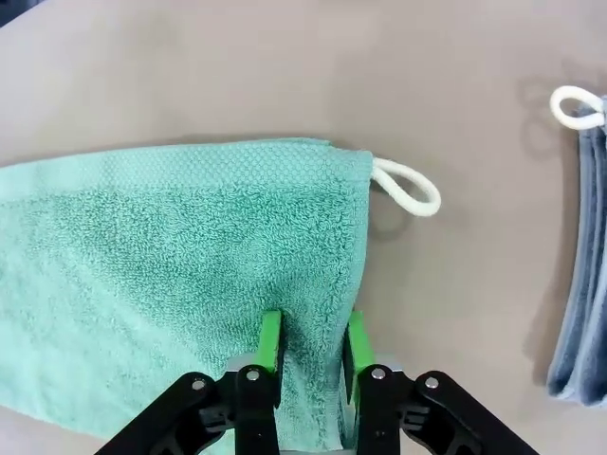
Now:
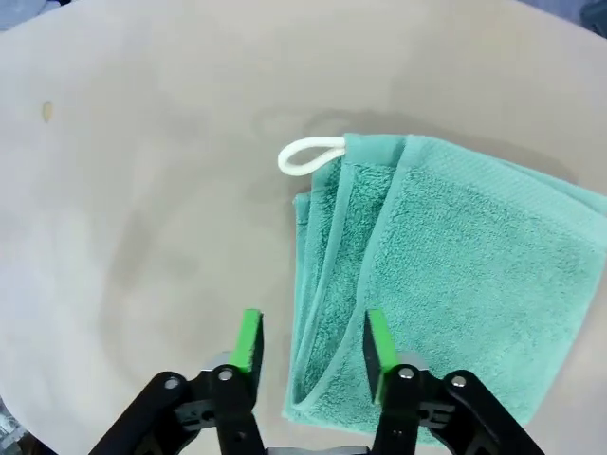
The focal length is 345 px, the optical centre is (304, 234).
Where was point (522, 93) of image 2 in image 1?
out of view
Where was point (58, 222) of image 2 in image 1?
out of view
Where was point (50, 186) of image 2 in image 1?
out of view
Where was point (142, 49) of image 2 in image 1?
out of view
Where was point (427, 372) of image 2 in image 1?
on the gripper
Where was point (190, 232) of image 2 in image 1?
out of view
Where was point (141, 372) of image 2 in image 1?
out of view
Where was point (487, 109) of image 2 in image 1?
out of view
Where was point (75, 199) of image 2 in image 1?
out of view
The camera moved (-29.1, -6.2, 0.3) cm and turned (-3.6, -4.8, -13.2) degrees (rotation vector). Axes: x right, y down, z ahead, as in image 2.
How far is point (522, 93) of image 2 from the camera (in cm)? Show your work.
In image 1: out of view, so can't triangulate
Depth by eye ≈ 15.8 cm
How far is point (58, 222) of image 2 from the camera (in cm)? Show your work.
In image 1: out of view, so can't triangulate
Depth by eye ≈ 25.1 cm
